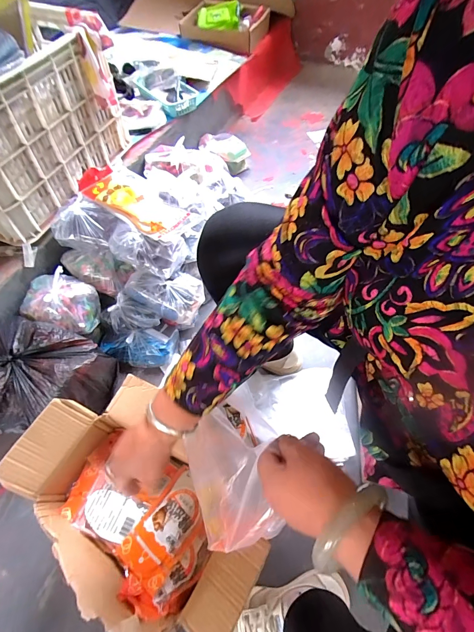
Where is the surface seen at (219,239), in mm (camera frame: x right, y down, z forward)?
(-23, -100, 411)

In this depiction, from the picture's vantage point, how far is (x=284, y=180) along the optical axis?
4.021 ft

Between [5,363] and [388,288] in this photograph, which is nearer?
[388,288]

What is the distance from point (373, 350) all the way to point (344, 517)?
0.408 feet

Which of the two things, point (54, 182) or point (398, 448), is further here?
point (54, 182)

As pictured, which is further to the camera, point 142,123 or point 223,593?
point 142,123

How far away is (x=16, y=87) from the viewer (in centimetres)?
62.6

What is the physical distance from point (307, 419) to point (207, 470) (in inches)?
13.05

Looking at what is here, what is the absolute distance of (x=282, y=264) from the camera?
0.29 m

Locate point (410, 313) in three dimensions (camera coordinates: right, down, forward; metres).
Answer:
(0.115, -0.002, 0.208)

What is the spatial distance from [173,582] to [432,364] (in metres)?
0.48

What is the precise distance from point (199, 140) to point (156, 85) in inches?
9.39

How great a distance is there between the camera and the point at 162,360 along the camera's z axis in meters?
0.77

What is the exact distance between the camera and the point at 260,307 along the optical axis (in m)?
0.32

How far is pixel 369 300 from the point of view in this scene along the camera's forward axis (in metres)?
0.24

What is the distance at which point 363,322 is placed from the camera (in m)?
0.25

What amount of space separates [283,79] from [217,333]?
1873mm

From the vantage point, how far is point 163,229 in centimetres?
69.1

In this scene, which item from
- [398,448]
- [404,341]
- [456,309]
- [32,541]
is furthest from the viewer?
[32,541]

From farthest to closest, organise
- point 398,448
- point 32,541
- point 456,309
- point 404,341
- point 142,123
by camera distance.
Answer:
point 142,123 → point 32,541 → point 398,448 → point 404,341 → point 456,309

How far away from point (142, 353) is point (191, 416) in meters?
0.47

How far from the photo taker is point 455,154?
151mm

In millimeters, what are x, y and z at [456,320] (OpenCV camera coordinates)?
(129, 3, 185)
